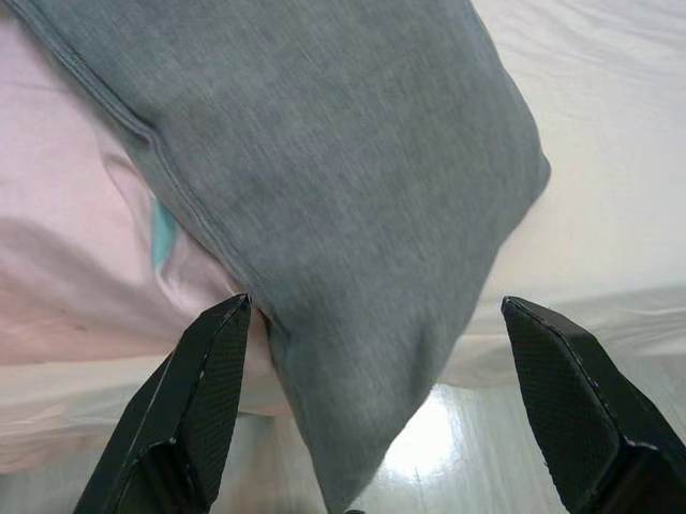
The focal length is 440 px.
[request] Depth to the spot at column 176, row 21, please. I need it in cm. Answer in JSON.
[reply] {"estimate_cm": 14.3}
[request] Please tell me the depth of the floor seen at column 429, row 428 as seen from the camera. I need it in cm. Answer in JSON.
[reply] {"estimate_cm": 70.4}
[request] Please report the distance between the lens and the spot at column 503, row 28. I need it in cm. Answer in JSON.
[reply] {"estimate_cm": 43.7}
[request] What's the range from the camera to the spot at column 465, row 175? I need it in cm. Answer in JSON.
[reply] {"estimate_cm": 20.4}
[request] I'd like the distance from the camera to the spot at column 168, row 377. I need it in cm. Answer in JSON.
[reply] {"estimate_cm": 7.7}
